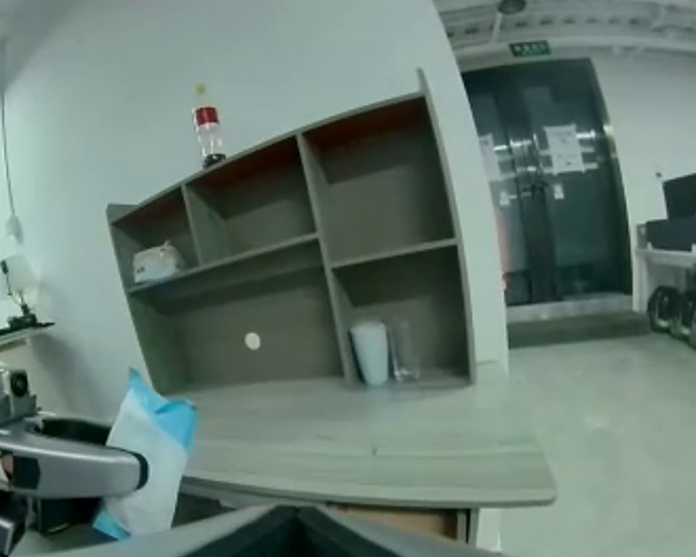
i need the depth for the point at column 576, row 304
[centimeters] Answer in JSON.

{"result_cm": 289.8}

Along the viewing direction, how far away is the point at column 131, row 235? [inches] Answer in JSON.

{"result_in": 33.5}

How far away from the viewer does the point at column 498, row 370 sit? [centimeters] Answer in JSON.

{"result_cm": 64.4}

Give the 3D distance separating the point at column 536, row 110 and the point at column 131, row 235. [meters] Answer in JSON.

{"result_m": 3.662}

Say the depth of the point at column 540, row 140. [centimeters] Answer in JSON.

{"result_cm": 299.4}

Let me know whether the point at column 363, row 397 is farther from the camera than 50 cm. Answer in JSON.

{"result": true}

